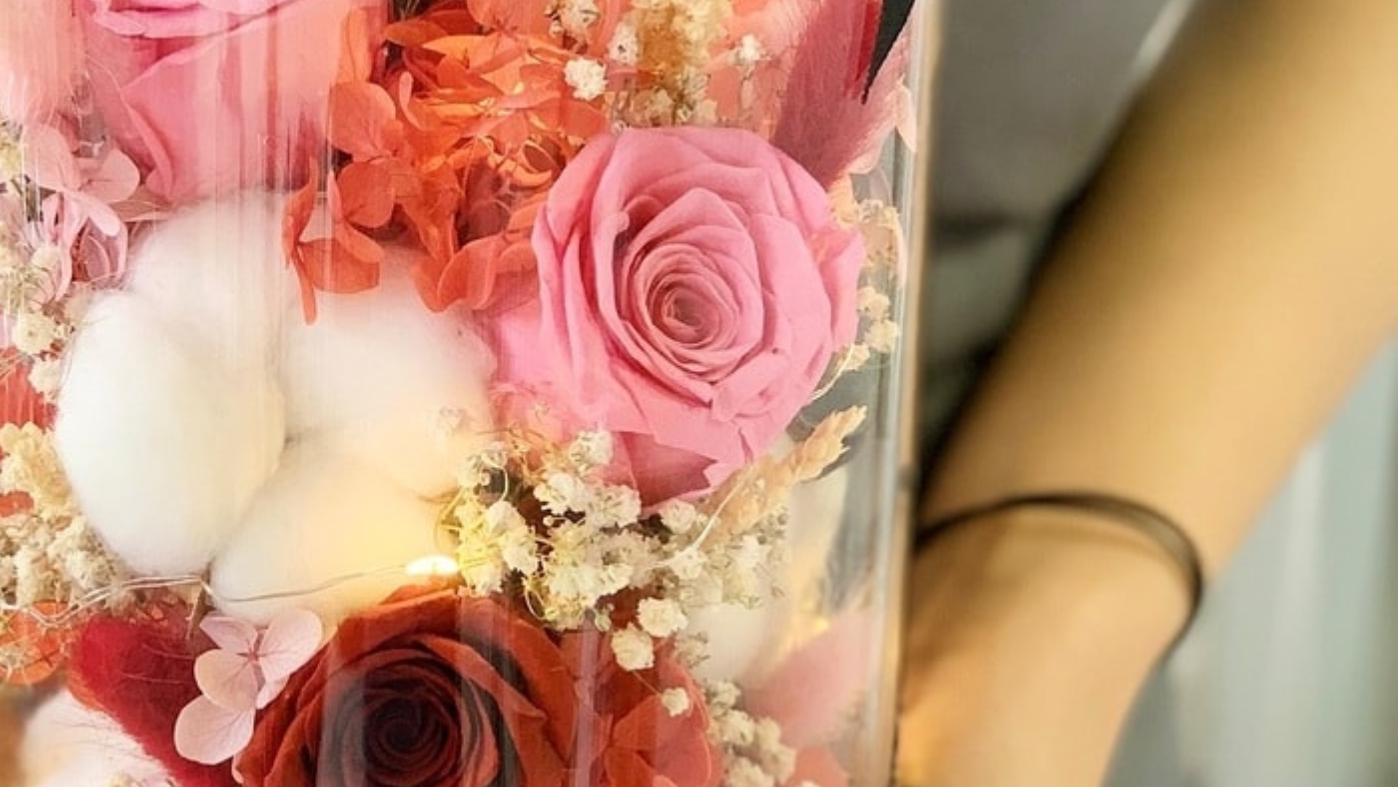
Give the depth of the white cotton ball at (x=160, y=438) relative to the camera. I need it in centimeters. 48.6 centimeters.
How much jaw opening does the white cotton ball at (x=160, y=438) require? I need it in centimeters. 4.8 centimeters.
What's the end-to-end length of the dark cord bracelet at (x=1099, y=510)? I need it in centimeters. 6.5 centimeters.
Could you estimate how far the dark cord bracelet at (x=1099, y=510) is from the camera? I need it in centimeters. 68.2 centimeters.
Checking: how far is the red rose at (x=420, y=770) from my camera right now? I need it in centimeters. 48.7 centimeters.
